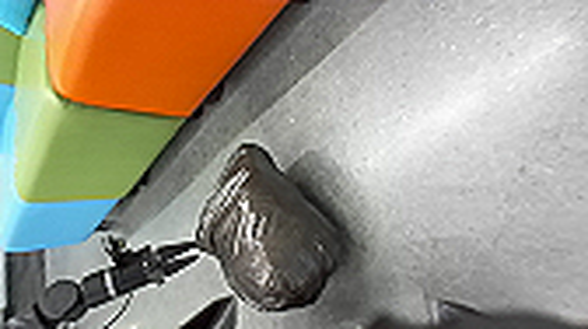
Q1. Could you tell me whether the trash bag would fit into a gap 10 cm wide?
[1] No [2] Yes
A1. [1] No

